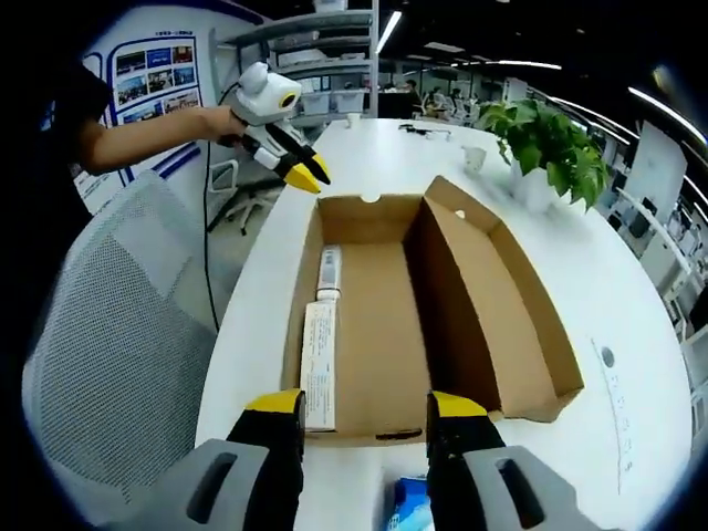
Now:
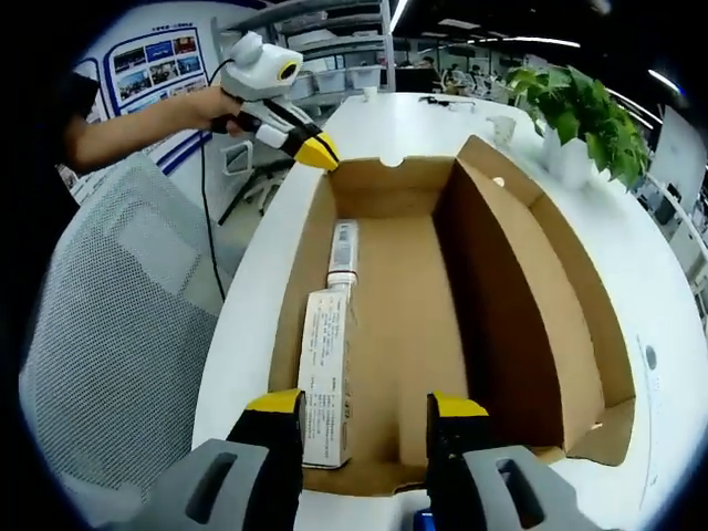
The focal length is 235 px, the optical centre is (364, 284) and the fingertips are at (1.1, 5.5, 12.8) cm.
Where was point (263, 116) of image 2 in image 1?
[262, 140]
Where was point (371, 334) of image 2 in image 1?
[352, 338]
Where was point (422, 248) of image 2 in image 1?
[393, 270]
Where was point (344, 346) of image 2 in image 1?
[335, 342]
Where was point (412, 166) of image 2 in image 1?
[386, 202]
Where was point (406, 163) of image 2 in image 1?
[382, 199]
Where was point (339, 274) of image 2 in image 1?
[326, 291]
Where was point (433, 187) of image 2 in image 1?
[404, 219]
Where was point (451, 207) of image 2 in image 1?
[419, 236]
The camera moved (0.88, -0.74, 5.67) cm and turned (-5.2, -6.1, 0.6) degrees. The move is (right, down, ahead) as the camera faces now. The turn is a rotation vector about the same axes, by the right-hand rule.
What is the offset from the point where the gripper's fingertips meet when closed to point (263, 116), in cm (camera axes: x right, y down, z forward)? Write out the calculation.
In image 1: (262, 140)
Lens distortion: too large to triangulate
Depth by eye ≈ 17.8 cm
Right of the camera ≈ -10.4 cm
Down from the camera ≈ -17.2 cm
From the fingertips = (right, down, depth) − fingertips = (-10.4, -17.2, 17.8) − (1.1, 5.5, 12.8) = (-11.5, -22.7, 5.0) cm
If I closed now, would that point be between the fingertips? no
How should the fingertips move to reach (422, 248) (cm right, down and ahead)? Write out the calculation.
In image 1: (393, 270)
Lens distortion: small
Corrected for the turn = (393, 270) rotated by (5.2, 6.1, -0.6) degrees = (419, 247)
Parallax in x = 419 − 422 = -3 px, too small to triangulate
Depth by eye ≈ 26.4 cm
Right of the camera ≈ 6.6 cm
Down from the camera ≈ -4.2 cm
From the fingertips = (right, down, depth) − fingertips = (6.6, -4.2, 26.4) − (1.1, 5.5, 12.8) = (5.5, -9.7, 13.6) cm
If I closed now, would that point be between the fingertips? no
